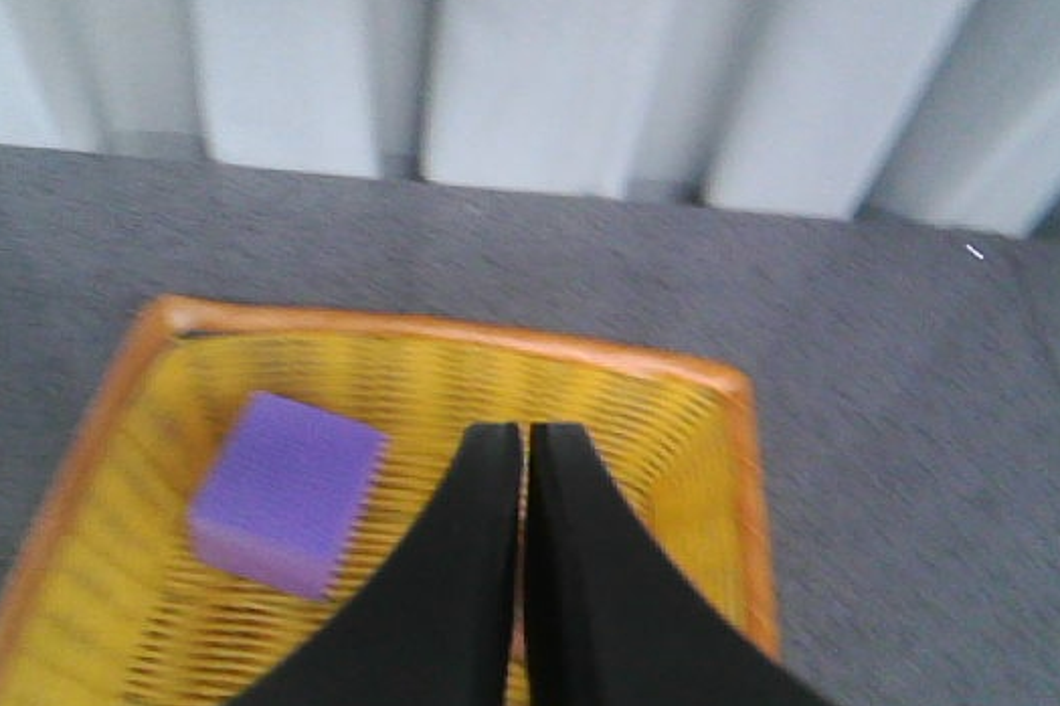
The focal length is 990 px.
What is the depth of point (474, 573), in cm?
7.9
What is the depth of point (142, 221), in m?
0.576
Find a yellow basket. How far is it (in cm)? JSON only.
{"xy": [118, 640], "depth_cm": 40.2}
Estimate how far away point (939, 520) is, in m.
0.518
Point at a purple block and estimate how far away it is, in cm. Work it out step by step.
Pixel: (276, 508)
Opposite edges: (252, 577), (311, 407)
Span in the image = √((311 − 252)² + (577 − 407)²) = 180 px
Real span ≈ 7.6 cm
Depth = focal length × real span ÷ span in the image = 990 × 7.6 ÷ 180 = 41.8 cm
